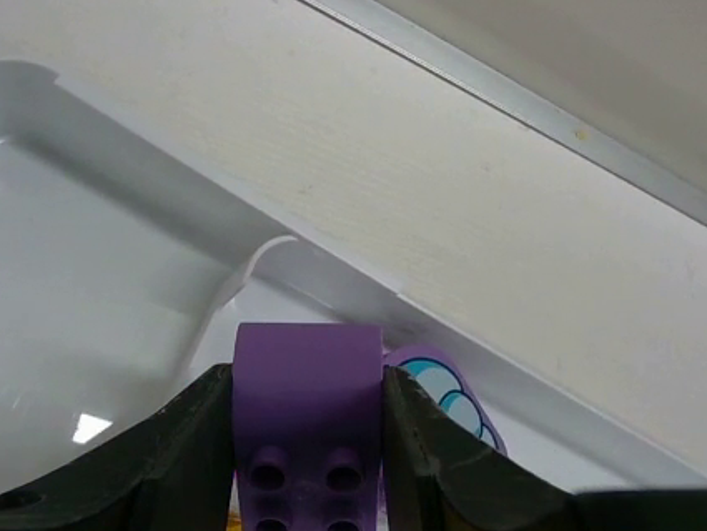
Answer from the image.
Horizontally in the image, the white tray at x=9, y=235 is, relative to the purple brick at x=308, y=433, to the left.
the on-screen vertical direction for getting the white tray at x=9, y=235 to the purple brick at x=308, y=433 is down
